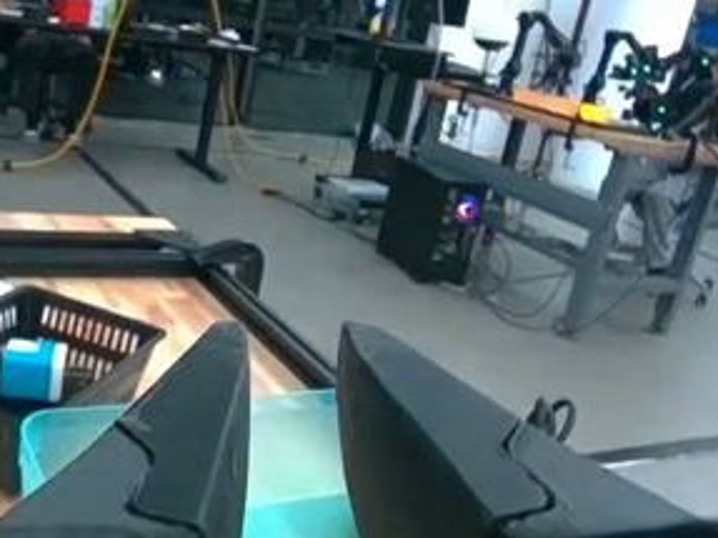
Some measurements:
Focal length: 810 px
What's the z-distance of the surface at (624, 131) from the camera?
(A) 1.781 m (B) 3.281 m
(B)
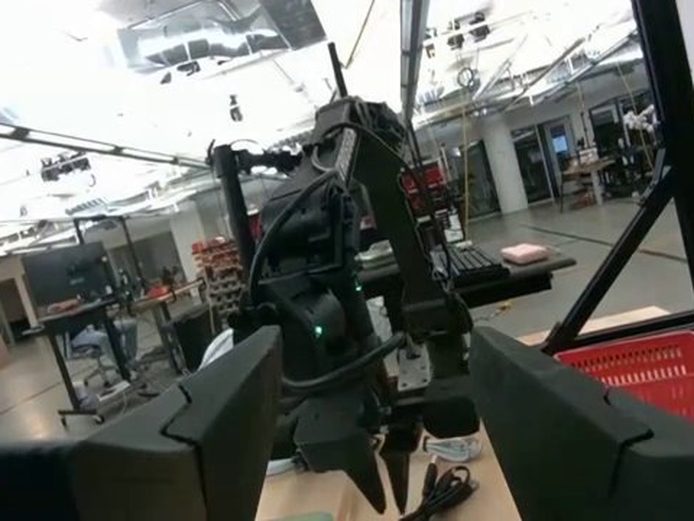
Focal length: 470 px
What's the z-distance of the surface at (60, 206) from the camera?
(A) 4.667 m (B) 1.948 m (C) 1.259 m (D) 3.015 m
(A)
